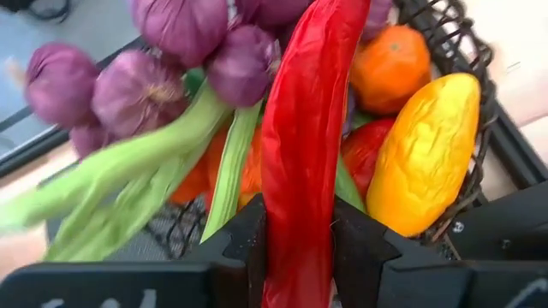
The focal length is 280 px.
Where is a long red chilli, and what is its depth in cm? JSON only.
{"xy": [309, 128], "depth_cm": 8.4}
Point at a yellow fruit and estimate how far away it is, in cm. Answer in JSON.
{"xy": [428, 150], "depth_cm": 17.2}
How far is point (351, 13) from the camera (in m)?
0.087
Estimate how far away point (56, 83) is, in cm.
15.8
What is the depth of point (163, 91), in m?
0.159
